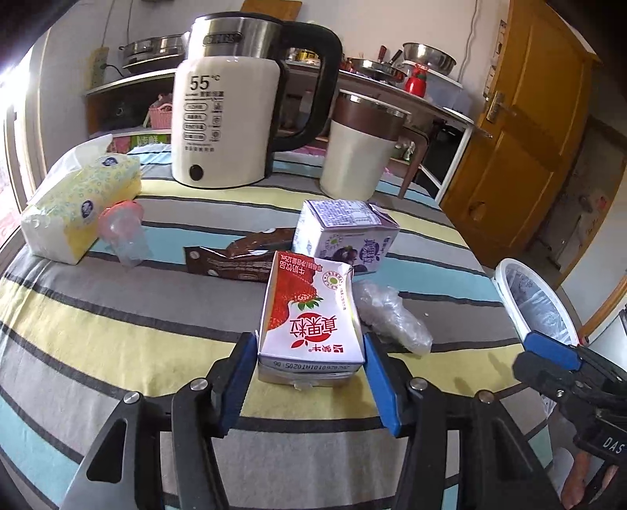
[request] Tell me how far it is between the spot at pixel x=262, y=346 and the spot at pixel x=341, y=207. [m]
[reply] 0.111
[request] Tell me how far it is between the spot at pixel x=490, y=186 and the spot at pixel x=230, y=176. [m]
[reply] 1.307
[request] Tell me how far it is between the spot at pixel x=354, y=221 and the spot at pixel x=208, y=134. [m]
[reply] 0.190
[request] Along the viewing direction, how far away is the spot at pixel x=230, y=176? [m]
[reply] 0.259
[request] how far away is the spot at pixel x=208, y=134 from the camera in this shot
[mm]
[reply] 213
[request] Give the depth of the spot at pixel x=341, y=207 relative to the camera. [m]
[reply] 0.167
